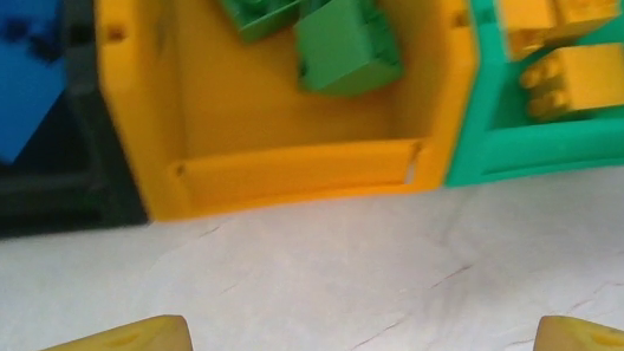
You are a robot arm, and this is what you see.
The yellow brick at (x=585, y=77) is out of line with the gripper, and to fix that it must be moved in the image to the left.
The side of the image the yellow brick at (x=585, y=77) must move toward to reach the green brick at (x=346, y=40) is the left.
